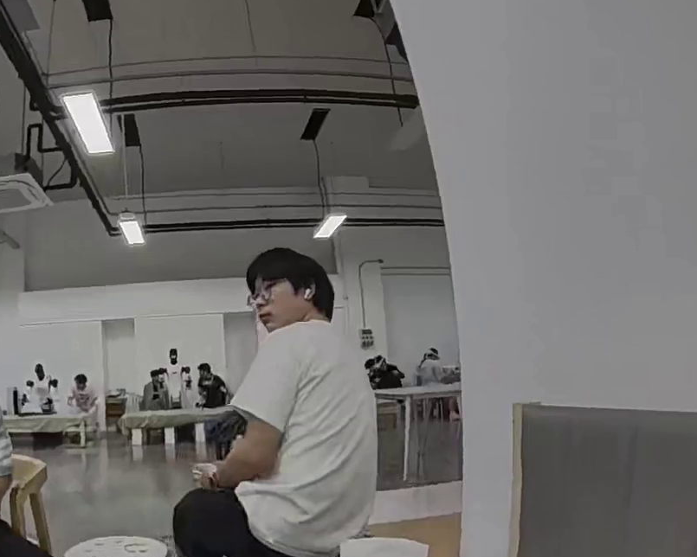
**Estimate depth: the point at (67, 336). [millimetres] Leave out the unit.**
8153

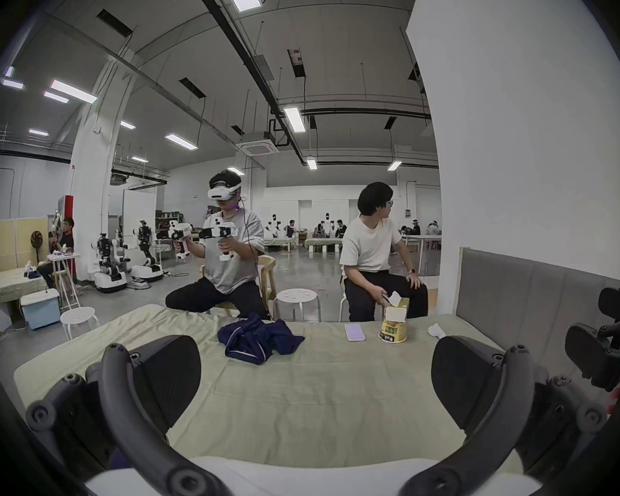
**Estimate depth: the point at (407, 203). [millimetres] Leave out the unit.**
8976

